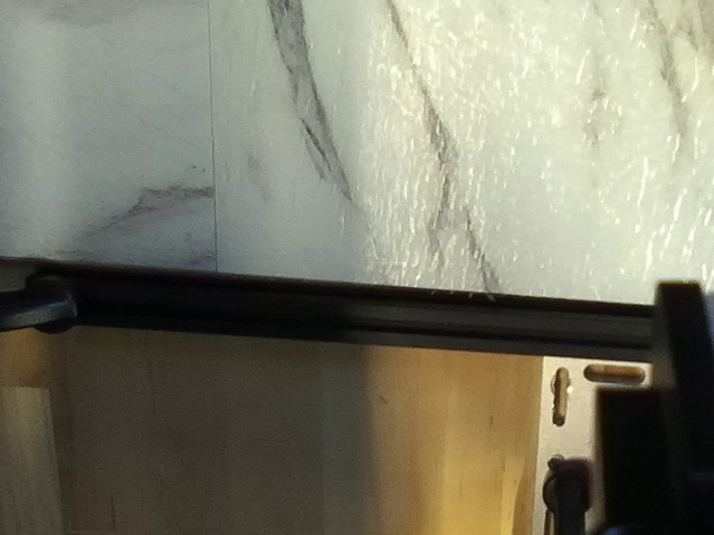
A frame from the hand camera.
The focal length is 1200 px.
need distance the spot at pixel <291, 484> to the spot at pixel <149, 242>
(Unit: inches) 5.4 in
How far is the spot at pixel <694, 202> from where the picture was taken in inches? 20.5 in
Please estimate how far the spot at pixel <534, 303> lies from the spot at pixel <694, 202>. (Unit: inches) 3.4 in
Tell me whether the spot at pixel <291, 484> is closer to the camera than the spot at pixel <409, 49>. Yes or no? No
